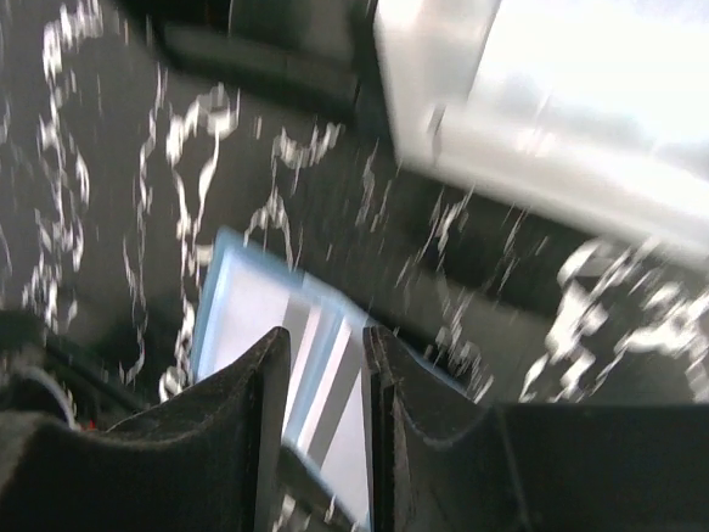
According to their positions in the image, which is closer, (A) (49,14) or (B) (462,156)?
(B) (462,156)

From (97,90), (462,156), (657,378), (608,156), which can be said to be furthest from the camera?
(97,90)

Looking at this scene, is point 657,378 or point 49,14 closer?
point 657,378

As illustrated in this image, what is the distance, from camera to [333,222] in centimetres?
23.2

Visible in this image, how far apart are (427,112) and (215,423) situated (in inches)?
4.57

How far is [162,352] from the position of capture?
0.317 metres

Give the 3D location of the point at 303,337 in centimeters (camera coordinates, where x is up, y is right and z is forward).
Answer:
(-3.7, -2.6, 24.5)

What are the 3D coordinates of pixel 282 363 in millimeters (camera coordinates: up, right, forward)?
(-26, -19, 126)

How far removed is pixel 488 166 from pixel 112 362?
309 mm

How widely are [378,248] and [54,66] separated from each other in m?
0.234

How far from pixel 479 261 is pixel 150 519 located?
17.7 centimetres

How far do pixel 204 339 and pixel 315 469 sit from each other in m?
0.101

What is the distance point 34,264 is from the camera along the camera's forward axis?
359mm

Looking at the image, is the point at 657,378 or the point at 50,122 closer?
the point at 657,378

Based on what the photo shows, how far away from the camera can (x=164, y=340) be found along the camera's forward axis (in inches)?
12.30

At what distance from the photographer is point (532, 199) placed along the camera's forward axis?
0.522ft

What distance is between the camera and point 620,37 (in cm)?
16.2

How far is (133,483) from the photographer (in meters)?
0.042

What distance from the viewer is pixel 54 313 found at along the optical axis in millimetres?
365

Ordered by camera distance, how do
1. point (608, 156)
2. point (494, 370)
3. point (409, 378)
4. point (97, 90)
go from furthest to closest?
point (97, 90) → point (494, 370) → point (608, 156) → point (409, 378)

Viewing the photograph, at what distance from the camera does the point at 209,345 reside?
0.283m

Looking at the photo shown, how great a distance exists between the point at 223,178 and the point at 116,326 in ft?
0.502

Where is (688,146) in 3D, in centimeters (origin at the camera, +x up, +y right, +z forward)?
(4.0, 11.3, 16.2)
